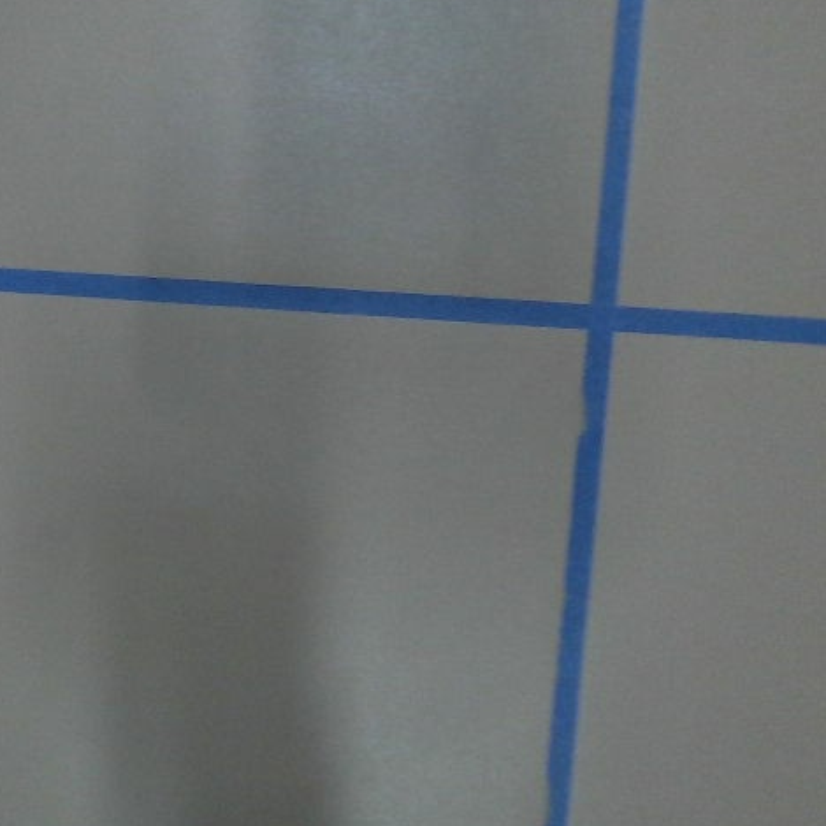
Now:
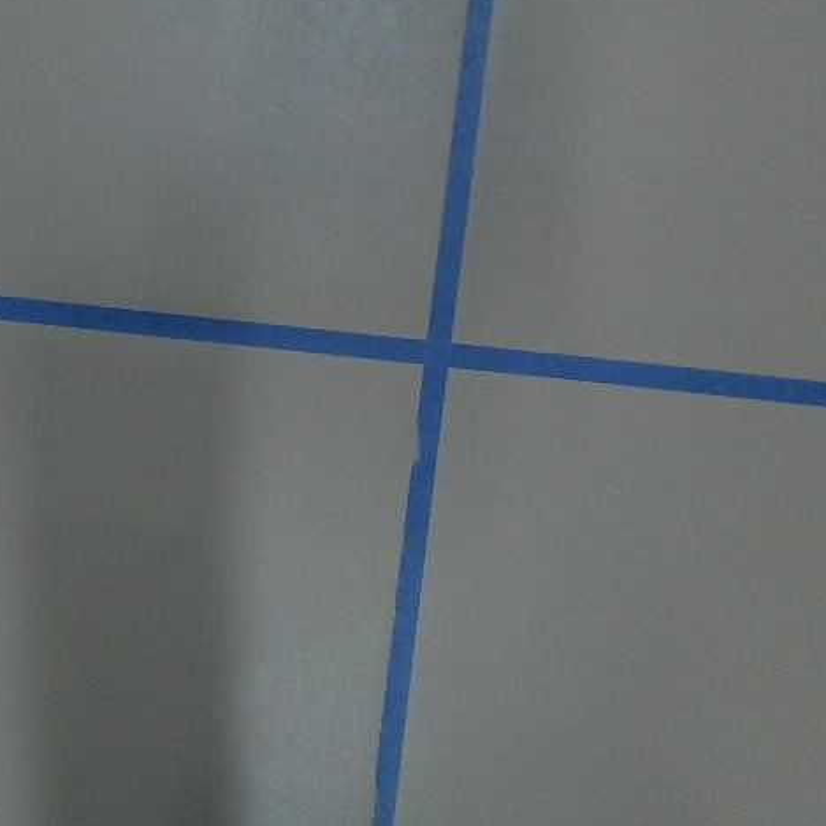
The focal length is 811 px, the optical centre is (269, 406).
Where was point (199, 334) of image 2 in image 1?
[437, 314]
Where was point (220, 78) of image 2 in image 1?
[442, 43]
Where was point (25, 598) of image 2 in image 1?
[265, 612]
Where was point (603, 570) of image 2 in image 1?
out of view
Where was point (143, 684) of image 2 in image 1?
[400, 702]
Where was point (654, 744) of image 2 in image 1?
out of view
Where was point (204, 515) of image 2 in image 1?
[456, 510]
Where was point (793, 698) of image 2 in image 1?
out of view
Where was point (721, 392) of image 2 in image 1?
out of view
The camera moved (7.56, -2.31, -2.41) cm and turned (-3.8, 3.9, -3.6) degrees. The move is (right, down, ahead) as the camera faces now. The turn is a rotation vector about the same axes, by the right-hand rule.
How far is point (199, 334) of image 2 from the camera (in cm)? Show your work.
In image 1: (437, 314)
Lens distortion: small
Corrected for the turn = (437, 314) rotated by (3.8, -3.9, 3.6) degrees = (389, 270)
Disparity in x = 389 - 199 = 190 px
Pixels from centre = 389 - 269 = 120 px
Depth = (focal length * move right - pixels from centre * move ahead) / disparity = (811 * 7.56 - 120 * (-2.41)) / 190 = (6131.16 - (-289.2)) / 190 = 6420.36 / 190 = 33.8 cm
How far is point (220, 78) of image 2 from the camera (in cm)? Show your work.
In image 1: (442, 43)
Lens distortion: small
Corrected for the turn = (442, 43) rotated by (3.8, -3.9, 3.6) degrees = (414, -8)
Disparity in x = 414 - 220 = 194 px
Pixels from centre = 414 - 269 = 145 px
Depth = (focal length * move right - pixels from centre * move ahead) / disparity = (811 * 7.56 - 145 * (-2.41)) / 194 = (6131.16 - (-349.45)) / 194 = 6480.61 / 194 = 33.4 cm
